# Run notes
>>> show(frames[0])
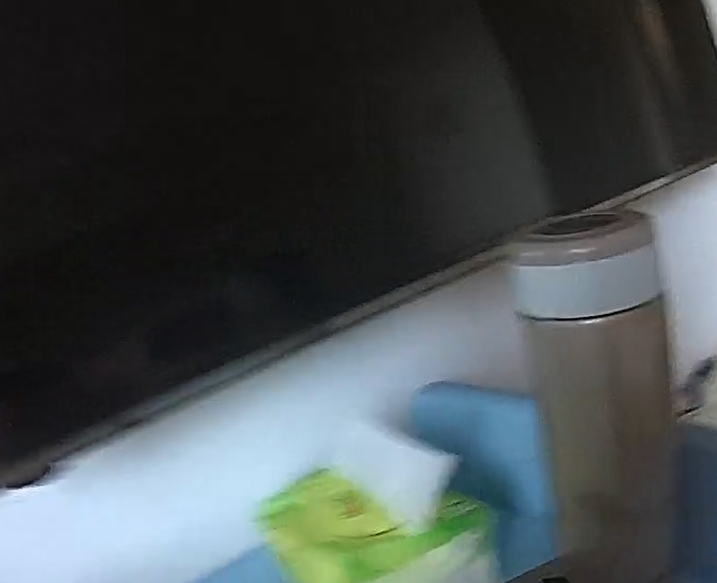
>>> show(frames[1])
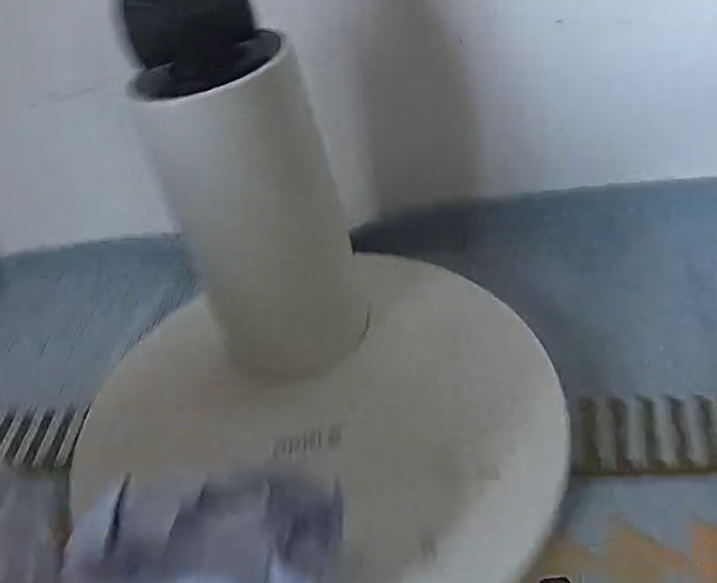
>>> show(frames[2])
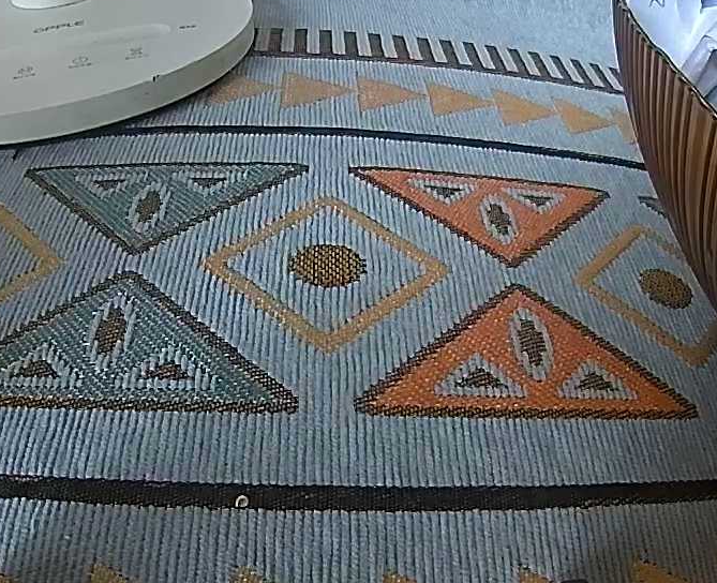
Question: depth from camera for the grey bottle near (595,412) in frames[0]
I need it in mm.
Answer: 299 mm

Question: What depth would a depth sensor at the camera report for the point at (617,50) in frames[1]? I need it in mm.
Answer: 225 mm

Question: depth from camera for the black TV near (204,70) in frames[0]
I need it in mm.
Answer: 354 mm

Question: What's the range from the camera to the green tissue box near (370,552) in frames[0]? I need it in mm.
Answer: 332 mm

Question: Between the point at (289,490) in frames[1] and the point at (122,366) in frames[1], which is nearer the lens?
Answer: the point at (289,490) in frames[1]

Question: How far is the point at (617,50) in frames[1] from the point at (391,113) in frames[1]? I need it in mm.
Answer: 93 mm

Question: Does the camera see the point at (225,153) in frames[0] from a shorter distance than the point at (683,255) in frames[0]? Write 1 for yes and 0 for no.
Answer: 1

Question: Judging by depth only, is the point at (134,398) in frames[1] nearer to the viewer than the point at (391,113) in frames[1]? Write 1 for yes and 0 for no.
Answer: 1

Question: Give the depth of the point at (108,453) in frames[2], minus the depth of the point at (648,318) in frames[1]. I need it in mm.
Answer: -103 mm

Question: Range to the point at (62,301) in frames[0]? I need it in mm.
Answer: 303 mm

